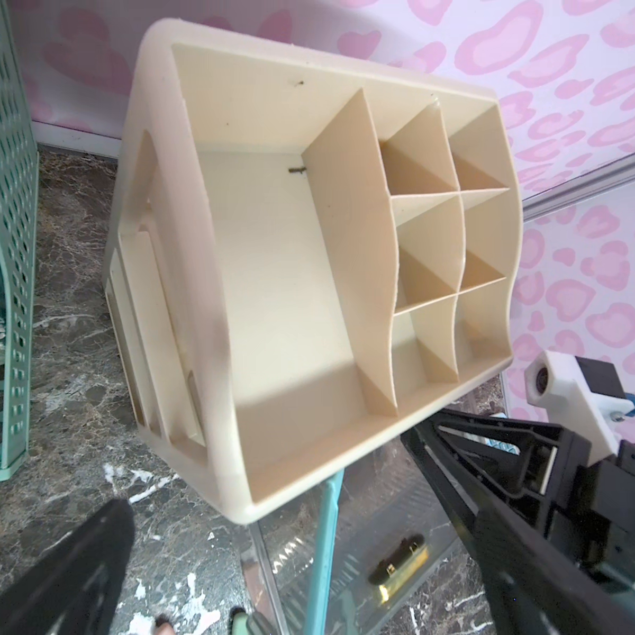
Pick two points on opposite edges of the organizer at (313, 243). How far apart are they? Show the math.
Physical size ≈ 16.9 cm
Opposite edges: (279, 505), (344, 57)
Size in the image = √((344 - 279)² + (505 - 57)²) = 453 px
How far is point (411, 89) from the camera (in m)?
0.172
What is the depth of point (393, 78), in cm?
16.2
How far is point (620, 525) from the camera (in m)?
0.161
